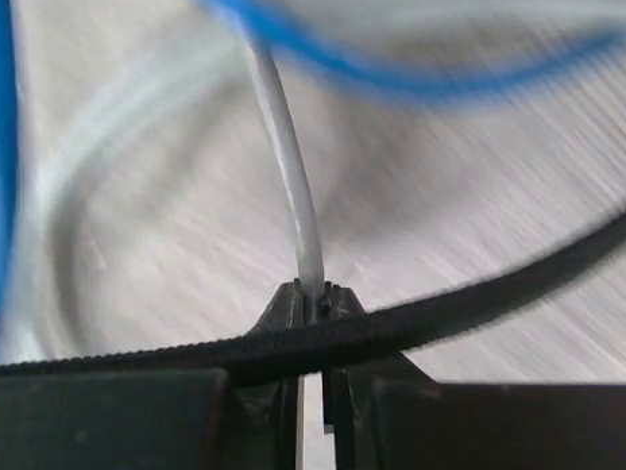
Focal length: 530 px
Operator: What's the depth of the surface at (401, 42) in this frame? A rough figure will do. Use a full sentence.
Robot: The distance between the lens and the surface at (401, 42) is 130 mm.
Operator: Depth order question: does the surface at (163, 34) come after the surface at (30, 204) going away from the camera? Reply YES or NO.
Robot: NO.
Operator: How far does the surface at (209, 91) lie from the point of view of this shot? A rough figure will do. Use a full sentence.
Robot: In this image, the depth of the surface at (209, 91) is roughly 142 mm.
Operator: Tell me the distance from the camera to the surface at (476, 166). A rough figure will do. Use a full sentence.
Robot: The surface at (476, 166) has a depth from the camera of 149 mm.
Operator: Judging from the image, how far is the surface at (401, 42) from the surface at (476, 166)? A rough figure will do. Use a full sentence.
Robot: The estimated distance from the surface at (476, 166) to the surface at (401, 42) is 42 mm.
